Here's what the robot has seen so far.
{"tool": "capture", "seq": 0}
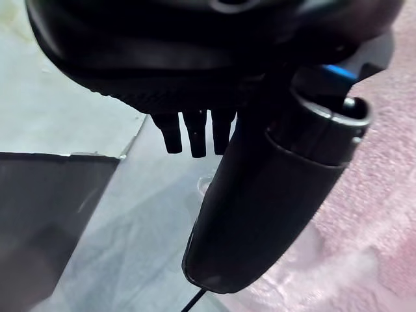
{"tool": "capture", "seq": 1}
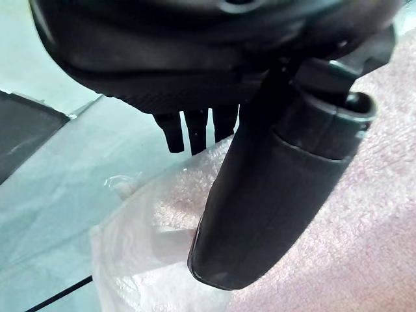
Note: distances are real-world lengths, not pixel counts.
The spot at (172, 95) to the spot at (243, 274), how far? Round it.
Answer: Approximately 3 inches.
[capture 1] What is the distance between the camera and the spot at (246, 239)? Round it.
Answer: Approximately 3 inches.
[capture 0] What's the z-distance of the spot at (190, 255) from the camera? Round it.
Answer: Approximately 4 inches.
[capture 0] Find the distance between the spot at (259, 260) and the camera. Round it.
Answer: Approximately 3 inches.
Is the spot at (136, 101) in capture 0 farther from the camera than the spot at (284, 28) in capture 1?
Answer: Yes.
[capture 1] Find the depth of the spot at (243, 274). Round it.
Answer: Approximately 3 inches.
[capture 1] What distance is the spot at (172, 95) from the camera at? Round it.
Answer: Approximately 3 inches.
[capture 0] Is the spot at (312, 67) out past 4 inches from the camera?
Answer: No.
